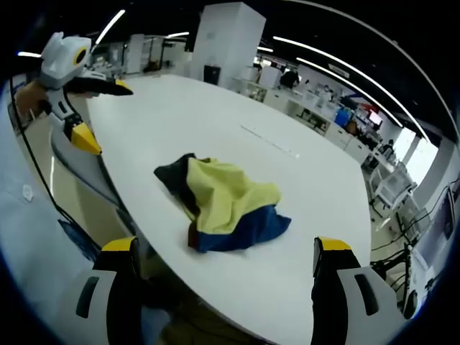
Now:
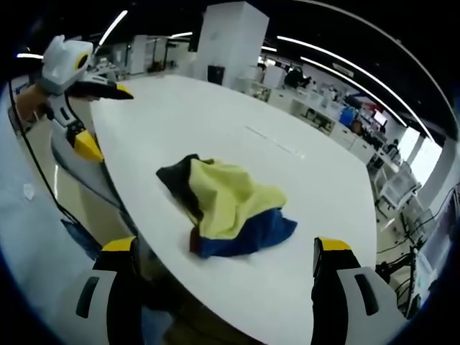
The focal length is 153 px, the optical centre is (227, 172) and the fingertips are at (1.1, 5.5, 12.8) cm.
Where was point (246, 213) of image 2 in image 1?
[242, 209]
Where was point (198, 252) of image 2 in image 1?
[195, 247]
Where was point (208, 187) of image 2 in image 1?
[205, 185]
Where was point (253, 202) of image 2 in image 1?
[248, 199]
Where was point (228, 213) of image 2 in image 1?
[224, 209]
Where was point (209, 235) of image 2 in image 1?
[206, 230]
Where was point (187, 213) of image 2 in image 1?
[185, 209]
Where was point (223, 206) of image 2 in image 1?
[219, 202]
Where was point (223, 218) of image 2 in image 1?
[220, 214]
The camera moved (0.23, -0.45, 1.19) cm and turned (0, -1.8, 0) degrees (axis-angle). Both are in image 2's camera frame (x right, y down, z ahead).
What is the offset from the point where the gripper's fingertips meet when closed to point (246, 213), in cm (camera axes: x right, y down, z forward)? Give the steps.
Match in image 1: (242, 209)
Lens distortion: small
Without the rotation = (242, 209) rotated by (0, 1.8, 0) degrees = (247, 209)
Shift in y = 209 - 213 = -4 px, too small to triangulate
Depth by eye ≈ 27.8 cm
Right of the camera ≈ 3.7 cm
Down from the camera ≈ 7.7 cm
From the fingertips = (right, down, depth) - fingertips = (3.7, 7.7, 27.8) - (1.1, 5.5, 12.8) = (2.6, 2.2, 15.0) cm
Between the fingers? no
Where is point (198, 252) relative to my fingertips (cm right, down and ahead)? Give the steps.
Match in image 1: (195, 247)
Lens distortion: too large to triangulate
Depth by eye ≈ 22.1 cm
Right of the camera ≈ -4.7 cm
Down from the camera ≈ 13.0 cm
From the fingertips = (right, down, depth) - fingertips = (-4.7, 13.0, 22.1) - (1.1, 5.5, 12.8) = (-5.8, 7.5, 9.3) cm
Between the fingers? no
